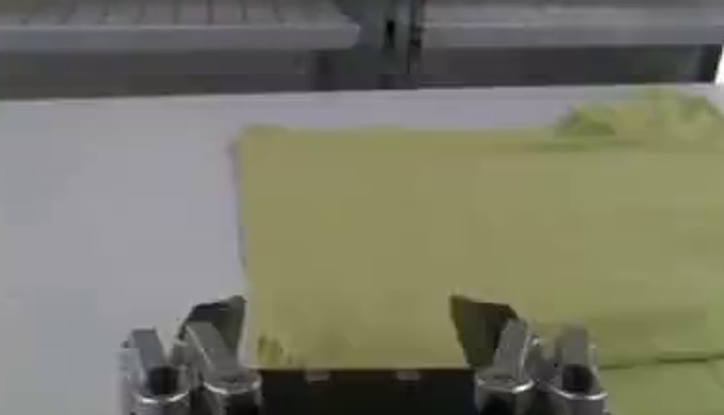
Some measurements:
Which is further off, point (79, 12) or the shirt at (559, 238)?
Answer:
Farther: point (79, 12)
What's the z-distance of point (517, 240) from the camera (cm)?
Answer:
38.2 centimetres or so.
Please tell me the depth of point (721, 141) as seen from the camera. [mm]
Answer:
It's roughly 534 millimetres from the lens.
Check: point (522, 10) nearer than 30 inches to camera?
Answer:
Nope
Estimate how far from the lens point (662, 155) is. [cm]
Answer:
I'd say 49.9 centimetres.
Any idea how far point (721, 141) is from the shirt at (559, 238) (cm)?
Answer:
Approximately 24.3 centimetres.
